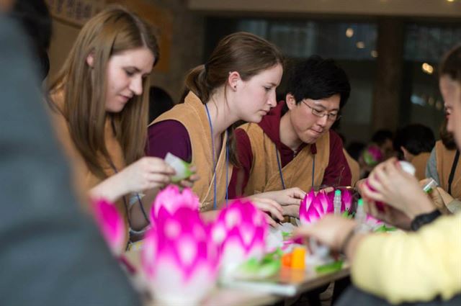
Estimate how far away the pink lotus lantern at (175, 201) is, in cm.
196.1
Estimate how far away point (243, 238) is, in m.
1.71
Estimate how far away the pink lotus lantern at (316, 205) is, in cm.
268.9
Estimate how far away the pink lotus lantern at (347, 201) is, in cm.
294.7
